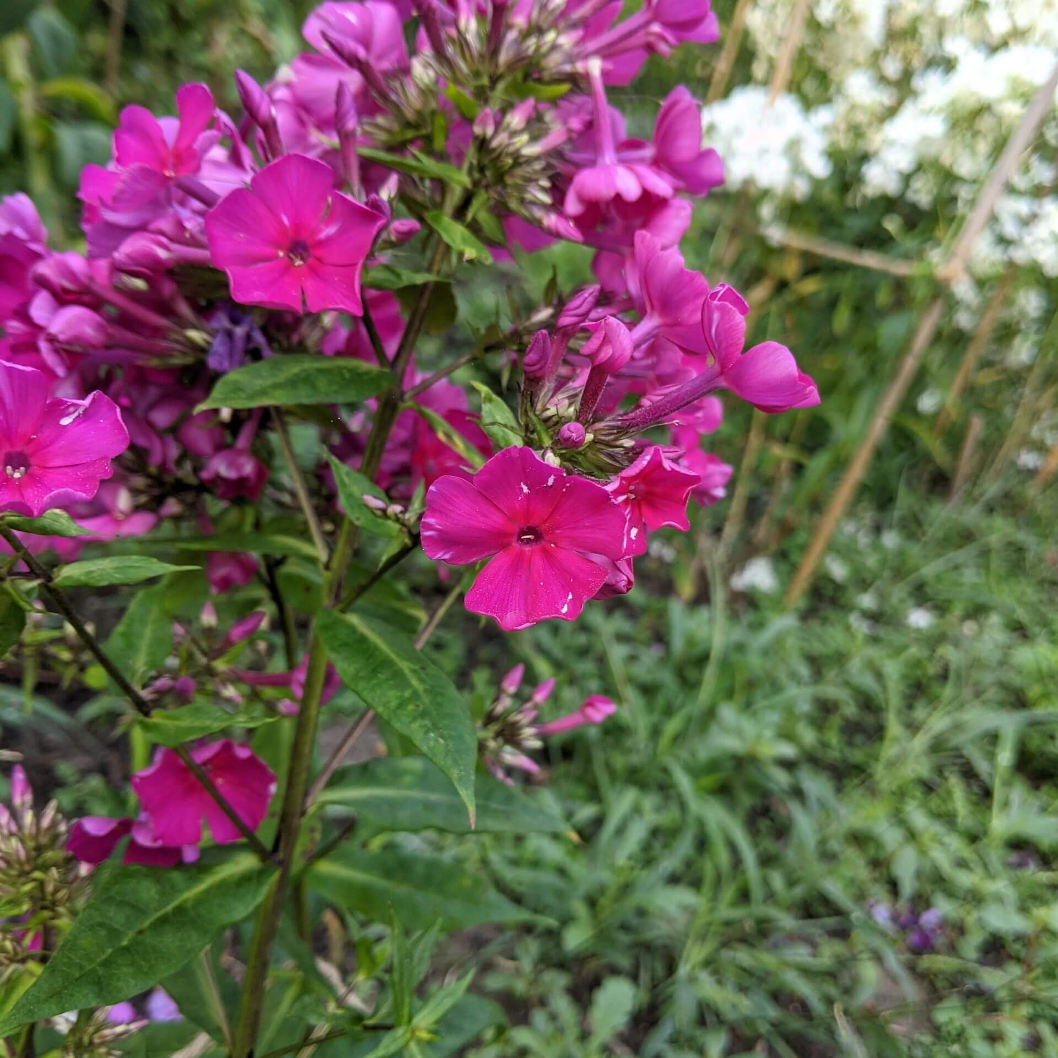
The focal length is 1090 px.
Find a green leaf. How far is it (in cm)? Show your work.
Position in the image: (433, 799)
Edge pixels: (329, 784), (568, 824)
Apparent size = sqrt((568 - 329)^2 + (824 - 784)^2) = 242 px
True size: about 5.4 cm
Depth = focal length * true size / apparent size = 1090 * 5.4 / 242 = 24.3 cm
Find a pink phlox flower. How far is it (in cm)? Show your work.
Position in the image: (524, 536)
Edge pixels: (426, 507), (623, 555)
Apparent size = sqrt((623 - 426)^2 + (555 - 507)^2) = 203 px
True size: about 3.3 cm
Depth = focal length * true size / apparent size = 1090 * 3.3 / 203 = 17.7 cm
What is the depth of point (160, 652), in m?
0.231
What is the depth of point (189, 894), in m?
0.210
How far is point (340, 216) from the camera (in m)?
0.185
